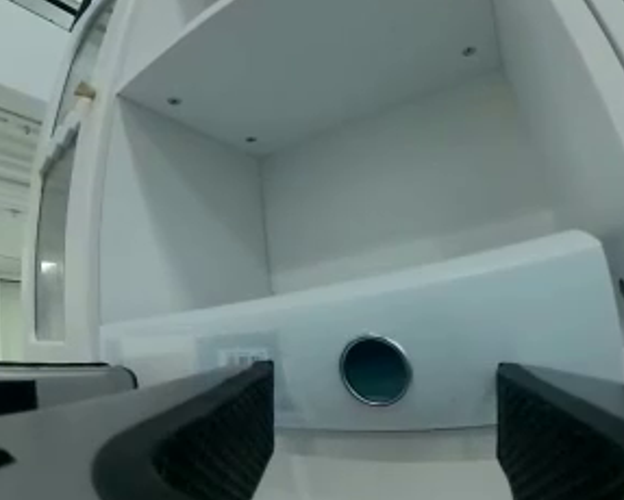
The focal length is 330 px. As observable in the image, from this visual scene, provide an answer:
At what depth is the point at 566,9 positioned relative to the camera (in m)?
0.10

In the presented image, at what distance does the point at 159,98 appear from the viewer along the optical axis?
352mm

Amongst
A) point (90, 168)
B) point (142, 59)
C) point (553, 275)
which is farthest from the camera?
point (142, 59)

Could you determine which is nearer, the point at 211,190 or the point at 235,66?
the point at 235,66

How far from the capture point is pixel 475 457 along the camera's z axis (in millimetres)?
323

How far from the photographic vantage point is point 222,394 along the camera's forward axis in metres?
0.08

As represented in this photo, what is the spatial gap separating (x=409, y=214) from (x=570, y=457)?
0.35m

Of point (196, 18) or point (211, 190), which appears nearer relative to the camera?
point (196, 18)

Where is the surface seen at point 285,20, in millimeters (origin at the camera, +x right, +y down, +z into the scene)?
(-31, -204, 258)

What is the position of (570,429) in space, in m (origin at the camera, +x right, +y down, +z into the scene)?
(0.048, 0.038, 0.049)

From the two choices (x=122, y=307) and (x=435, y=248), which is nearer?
(x=122, y=307)

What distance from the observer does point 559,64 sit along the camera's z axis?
12.4 cm

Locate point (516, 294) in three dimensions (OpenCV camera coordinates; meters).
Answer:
(0.058, 0.014, 0.083)

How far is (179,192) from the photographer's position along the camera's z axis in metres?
0.39

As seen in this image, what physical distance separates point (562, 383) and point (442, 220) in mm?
321

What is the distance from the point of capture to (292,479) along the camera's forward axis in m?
0.43

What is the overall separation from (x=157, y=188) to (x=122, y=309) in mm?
139

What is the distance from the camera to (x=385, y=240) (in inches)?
15.71

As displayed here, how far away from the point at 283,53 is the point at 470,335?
318 mm

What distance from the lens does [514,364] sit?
0.265 ft

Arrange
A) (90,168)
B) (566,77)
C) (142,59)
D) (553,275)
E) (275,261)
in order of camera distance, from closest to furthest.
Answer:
(553,275), (566,77), (90,168), (142,59), (275,261)

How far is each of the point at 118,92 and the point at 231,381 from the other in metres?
0.38

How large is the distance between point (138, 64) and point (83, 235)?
0.22 meters
